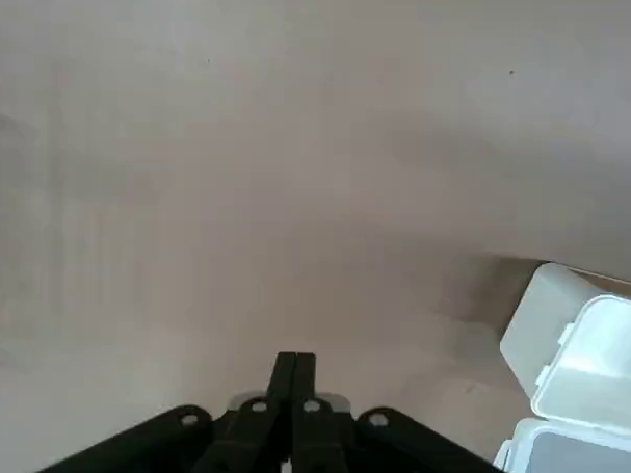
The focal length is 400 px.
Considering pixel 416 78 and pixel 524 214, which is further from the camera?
pixel 524 214

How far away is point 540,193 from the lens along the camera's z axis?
1.459ft

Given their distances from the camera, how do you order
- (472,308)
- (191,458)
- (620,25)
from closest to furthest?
(191,458)
(620,25)
(472,308)

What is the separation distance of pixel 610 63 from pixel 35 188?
2.025ft

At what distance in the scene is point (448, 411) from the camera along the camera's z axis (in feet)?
1.828

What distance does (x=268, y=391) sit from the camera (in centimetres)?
12.0

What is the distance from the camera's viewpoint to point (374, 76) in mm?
403

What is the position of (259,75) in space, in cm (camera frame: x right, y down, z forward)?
(-5.6, -16.1, 40.5)

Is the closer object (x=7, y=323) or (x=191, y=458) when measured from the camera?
(x=191, y=458)

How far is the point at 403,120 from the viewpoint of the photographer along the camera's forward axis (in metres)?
0.418

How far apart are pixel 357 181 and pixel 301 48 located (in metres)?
0.145

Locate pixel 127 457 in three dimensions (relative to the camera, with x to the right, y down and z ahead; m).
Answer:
(-0.042, 0.049, 0.088)

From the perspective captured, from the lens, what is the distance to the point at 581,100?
408 mm

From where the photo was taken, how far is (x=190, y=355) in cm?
52.9

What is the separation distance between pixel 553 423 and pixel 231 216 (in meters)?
0.421

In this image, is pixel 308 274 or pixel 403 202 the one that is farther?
pixel 308 274

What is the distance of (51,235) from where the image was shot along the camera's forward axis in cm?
47.0

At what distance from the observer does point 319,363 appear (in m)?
0.531

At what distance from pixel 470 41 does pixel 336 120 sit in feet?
0.488

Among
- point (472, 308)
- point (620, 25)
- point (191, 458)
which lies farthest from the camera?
point (472, 308)

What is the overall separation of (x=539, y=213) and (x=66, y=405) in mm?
672

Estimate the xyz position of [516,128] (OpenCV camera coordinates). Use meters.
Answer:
(0.210, -0.113, 0.420)

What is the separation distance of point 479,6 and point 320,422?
1.358 feet
